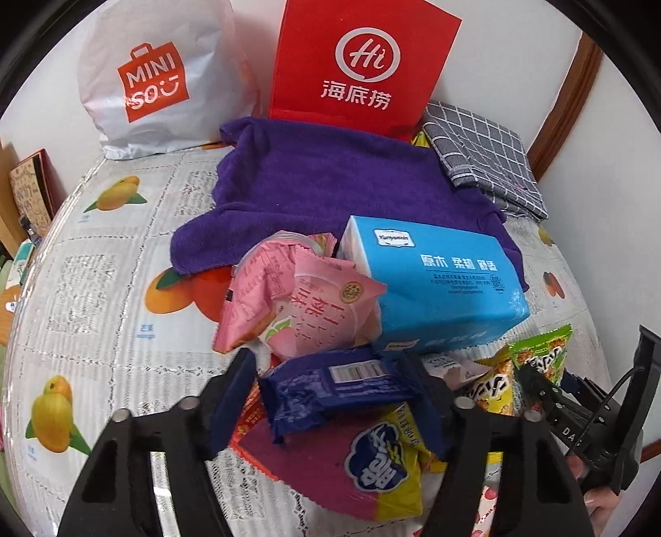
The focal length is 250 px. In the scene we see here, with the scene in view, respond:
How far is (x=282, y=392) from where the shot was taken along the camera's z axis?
0.095m

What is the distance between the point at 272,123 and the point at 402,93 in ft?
0.617

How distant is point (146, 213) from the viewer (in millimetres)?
202

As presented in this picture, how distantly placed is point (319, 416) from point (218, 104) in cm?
34.2

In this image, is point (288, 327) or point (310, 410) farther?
point (288, 327)

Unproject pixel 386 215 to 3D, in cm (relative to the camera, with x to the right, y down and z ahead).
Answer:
(6.6, -7.7, 26.4)

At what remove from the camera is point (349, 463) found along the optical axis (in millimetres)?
86

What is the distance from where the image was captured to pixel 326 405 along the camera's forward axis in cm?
8.4

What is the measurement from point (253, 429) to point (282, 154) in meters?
0.304

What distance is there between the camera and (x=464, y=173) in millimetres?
299

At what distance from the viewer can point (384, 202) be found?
0.278 m

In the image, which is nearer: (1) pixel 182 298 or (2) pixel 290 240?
(2) pixel 290 240

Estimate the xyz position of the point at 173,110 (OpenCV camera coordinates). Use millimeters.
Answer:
(-185, -214, 211)

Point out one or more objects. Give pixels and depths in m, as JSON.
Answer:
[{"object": "purple towel", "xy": [331, 182], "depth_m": 0.278}]

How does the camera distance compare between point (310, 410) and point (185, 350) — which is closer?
point (310, 410)

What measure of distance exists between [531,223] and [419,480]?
21.13 inches

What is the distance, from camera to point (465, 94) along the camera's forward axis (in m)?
0.362

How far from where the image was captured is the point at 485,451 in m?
0.049
